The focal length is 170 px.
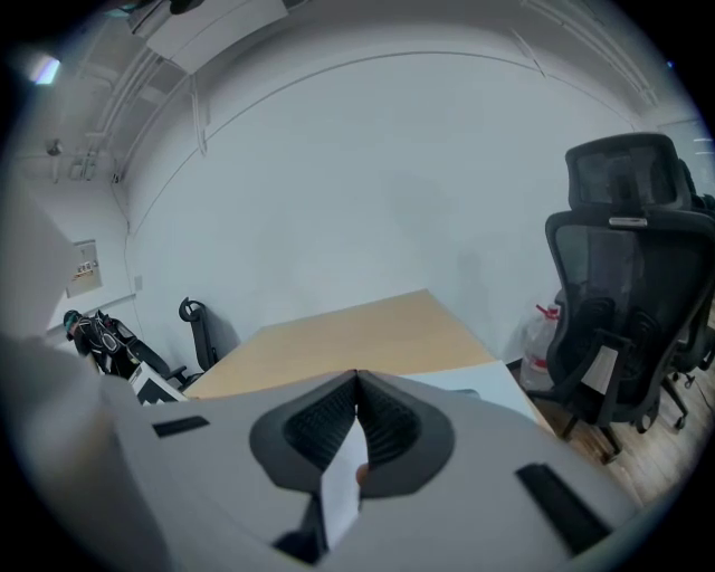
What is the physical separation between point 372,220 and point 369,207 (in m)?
0.065

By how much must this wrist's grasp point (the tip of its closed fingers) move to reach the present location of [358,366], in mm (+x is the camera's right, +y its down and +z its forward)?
(-1, 160, 307)

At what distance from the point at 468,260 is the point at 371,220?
52.0cm

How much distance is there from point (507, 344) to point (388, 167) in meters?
1.238

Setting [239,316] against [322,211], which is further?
[239,316]

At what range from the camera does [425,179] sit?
2.245ft

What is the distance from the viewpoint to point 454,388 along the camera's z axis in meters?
0.205

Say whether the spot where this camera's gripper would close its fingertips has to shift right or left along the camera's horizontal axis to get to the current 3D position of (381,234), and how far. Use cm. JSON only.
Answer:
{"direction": "right", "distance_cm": 10.3}

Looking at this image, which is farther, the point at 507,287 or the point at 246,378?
the point at 507,287

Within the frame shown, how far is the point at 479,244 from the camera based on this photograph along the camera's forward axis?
72.8 centimetres

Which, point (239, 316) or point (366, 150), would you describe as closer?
point (366, 150)

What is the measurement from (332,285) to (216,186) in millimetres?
962

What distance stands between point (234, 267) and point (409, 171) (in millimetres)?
1090

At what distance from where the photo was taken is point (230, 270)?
34.42 inches

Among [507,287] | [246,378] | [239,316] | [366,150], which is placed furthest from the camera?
[239,316]

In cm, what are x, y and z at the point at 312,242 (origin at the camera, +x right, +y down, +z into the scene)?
(-24.0, -20.9, 79.9)

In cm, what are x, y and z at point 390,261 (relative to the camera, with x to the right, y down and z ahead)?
(14.1, -11.2, 79.2)

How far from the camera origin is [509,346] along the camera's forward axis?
0.837 meters

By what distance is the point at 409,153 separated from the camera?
0.659m

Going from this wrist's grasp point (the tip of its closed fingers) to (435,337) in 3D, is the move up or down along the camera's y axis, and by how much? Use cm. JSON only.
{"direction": "down", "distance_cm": 9.4}

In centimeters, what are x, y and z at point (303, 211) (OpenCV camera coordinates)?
(-28.3, -36.2, 76.4)

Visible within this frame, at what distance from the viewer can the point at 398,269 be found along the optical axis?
797 mm

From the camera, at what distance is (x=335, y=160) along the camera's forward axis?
69.1 cm

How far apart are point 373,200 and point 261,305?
845mm

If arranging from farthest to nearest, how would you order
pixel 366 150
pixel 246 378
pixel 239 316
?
pixel 239 316, pixel 366 150, pixel 246 378

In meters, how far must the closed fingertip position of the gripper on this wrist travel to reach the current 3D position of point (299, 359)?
0.491

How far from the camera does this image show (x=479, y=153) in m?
0.616
